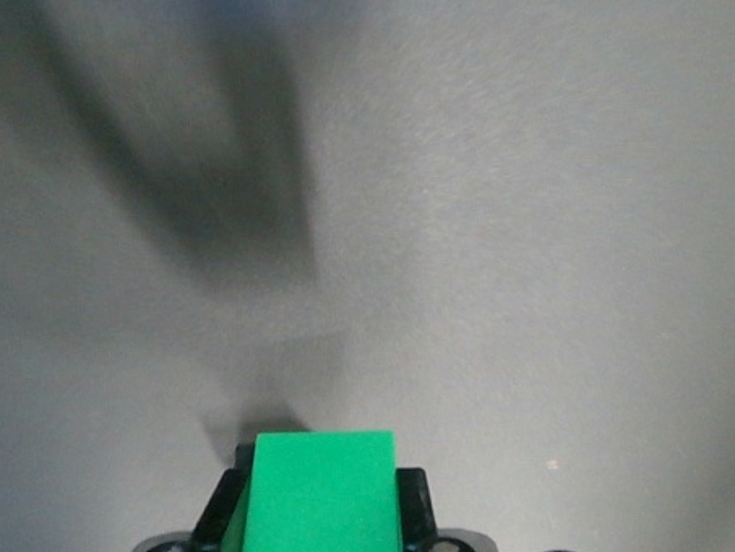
[request] Quick one: depth of pixel column 662, row 69 in mm? Format: JSON
[reply] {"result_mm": 165}
[request] Estimate the distance between the camera and the green cube seen at column 323, row 528. Give it in mm. Format: JSON
[reply] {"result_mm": 136}
[request] How far away does pixel column 609, row 539 sit from the point where this was shot in mm? Format: JSON
[reply] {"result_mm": 369}
